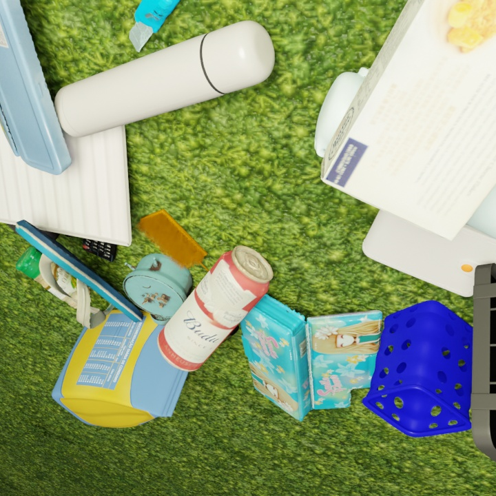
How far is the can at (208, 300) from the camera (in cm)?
75.3
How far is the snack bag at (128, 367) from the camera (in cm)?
91.4
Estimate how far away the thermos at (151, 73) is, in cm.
56.3
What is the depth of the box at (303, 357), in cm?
82.1
